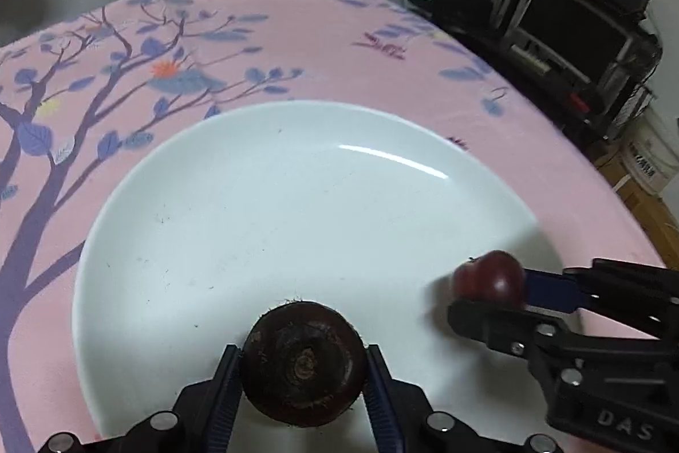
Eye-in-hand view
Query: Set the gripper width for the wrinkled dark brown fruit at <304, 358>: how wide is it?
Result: 4.2 cm.
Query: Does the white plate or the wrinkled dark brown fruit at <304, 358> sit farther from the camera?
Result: The white plate.
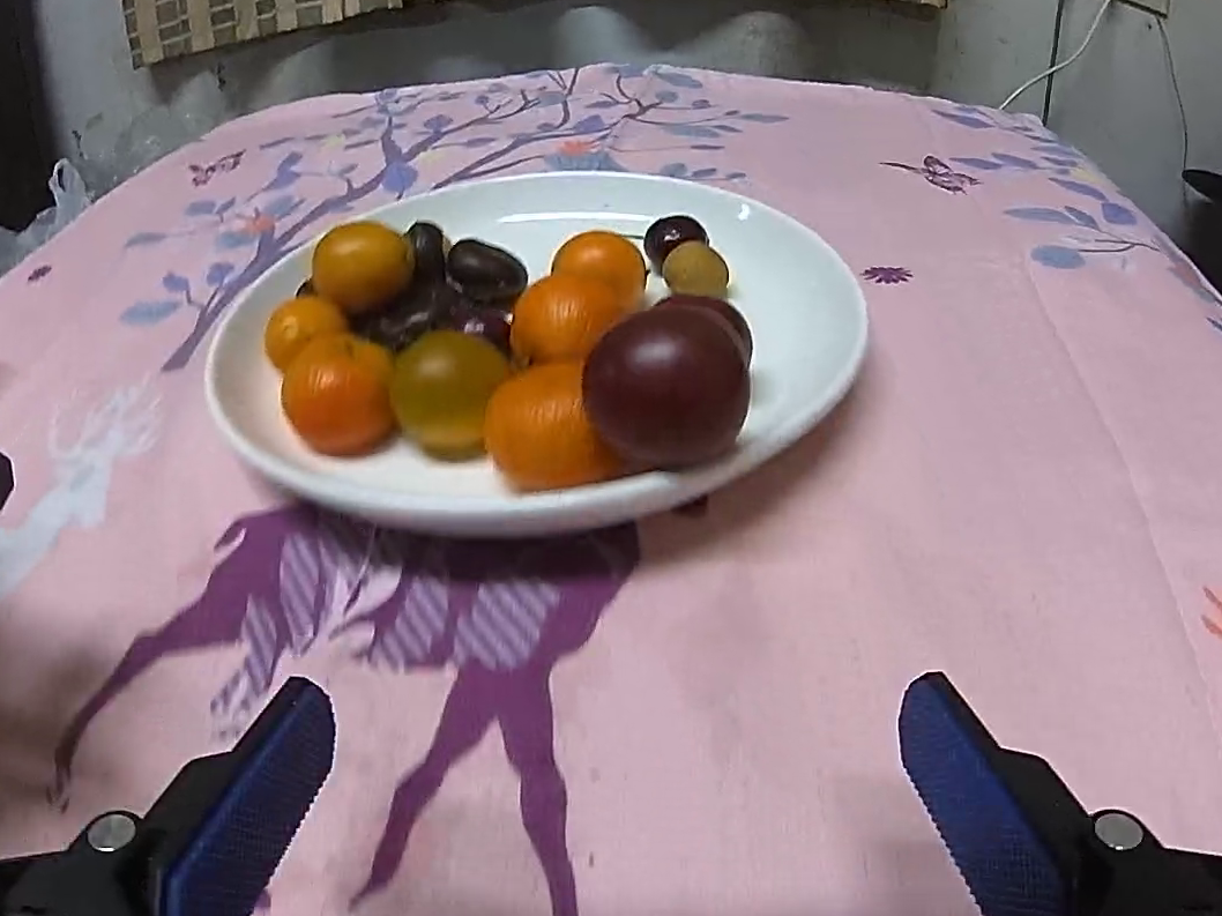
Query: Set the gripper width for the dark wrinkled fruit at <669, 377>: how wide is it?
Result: 4.2 cm.
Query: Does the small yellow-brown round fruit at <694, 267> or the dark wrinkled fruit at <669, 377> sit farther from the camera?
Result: The small yellow-brown round fruit.
